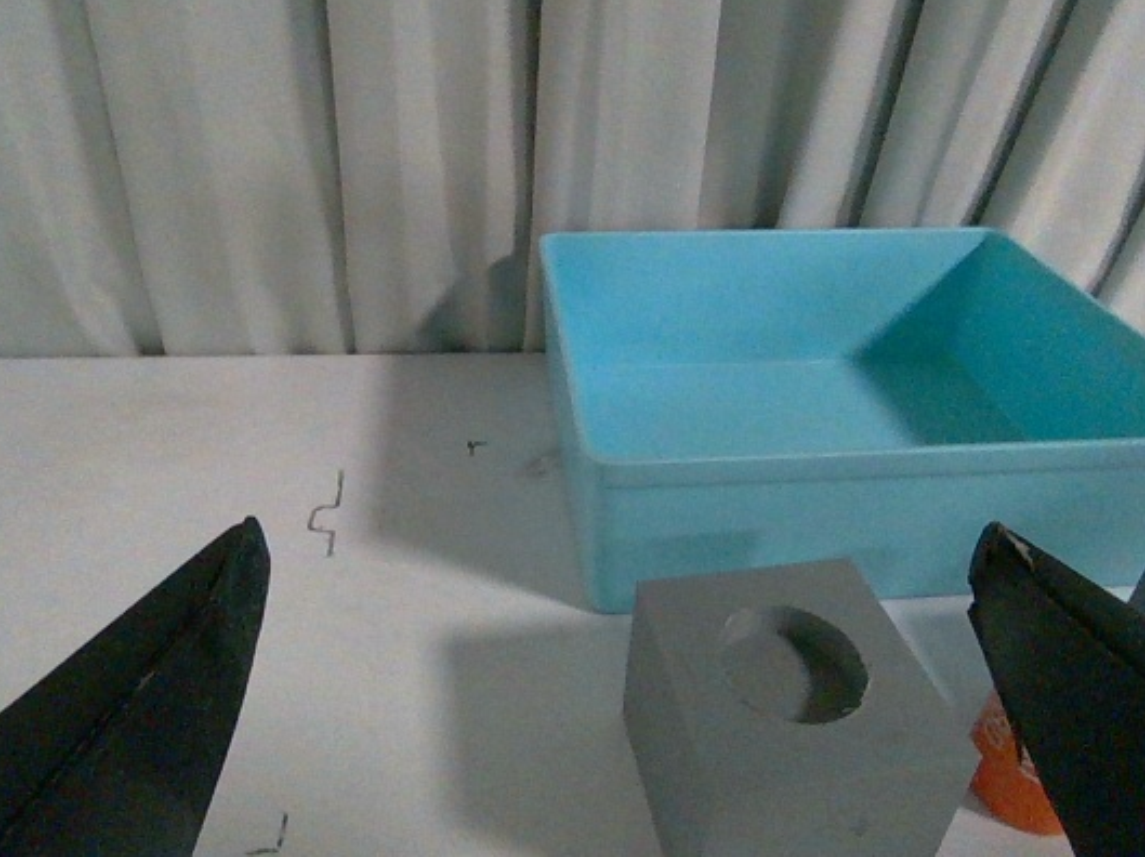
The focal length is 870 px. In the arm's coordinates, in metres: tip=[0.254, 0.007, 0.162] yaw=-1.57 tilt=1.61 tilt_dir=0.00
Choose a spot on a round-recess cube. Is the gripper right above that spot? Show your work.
Round-recess cube: pixel (782, 715)
Going straight down, the gripper lands: below the picture
Gap right in the picture ≈ 0.086 m
Gap up in the picture ≈ 0.119 m
Picture right, in the arm's axes = (cos(yaw), sin(yaw)) = (cos(-1.57), sin(-1.57)) = (0.001, -1.000)
Picture up, in the arm's axes = (-sin(yaw), cos(yaw)) = (1.000, 0.001)
Move = gap right × picture right + gap up × picture up = 0.086 × (0.001, -1.000) + 0.119 × (1.000, 0.001) = (0.119, -0.086) m
New position = tip + move = (0.254, 0.007) + (0.119, -0.086) = (0.373, -0.079) m
Length of the move = √(0.119² + (-0.086)²) = 0.147 m
Lined up (within 0.02 m)? 0.147 ≥ 0.02, so no
